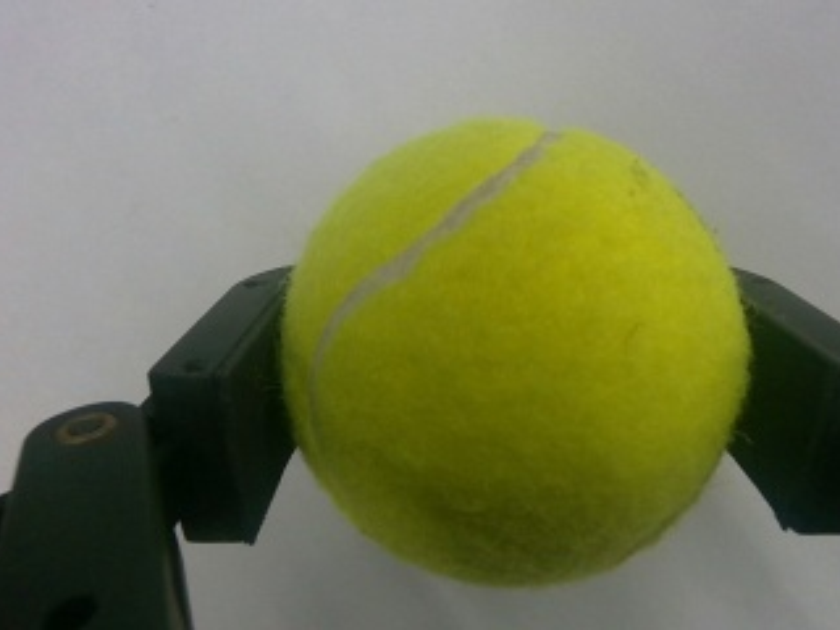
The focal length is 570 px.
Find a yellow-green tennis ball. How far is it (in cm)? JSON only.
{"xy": [515, 342], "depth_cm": 6.6}
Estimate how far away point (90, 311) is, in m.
0.161
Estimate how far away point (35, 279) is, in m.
0.163
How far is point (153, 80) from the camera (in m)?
0.162
